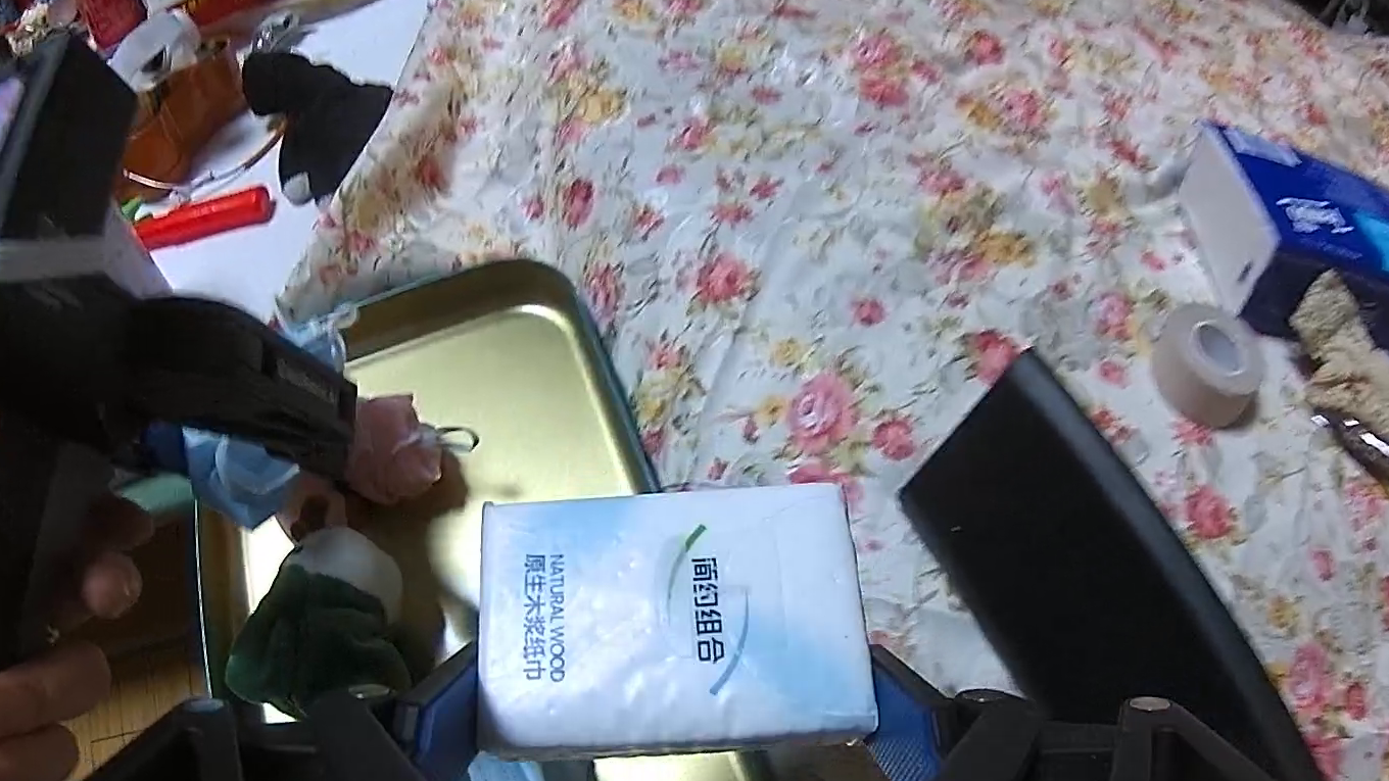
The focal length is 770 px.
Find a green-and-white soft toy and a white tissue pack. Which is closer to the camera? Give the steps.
Green-and-white soft toy: pixel (324, 626), depth ≈ 24.7 cm
White tissue pack: pixel (670, 617), depth ≈ 12.1 cm
Comparison: 12.1 < 24.7
Closer: white tissue pack
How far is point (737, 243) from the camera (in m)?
0.308
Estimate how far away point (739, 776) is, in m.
0.259
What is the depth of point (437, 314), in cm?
36.4
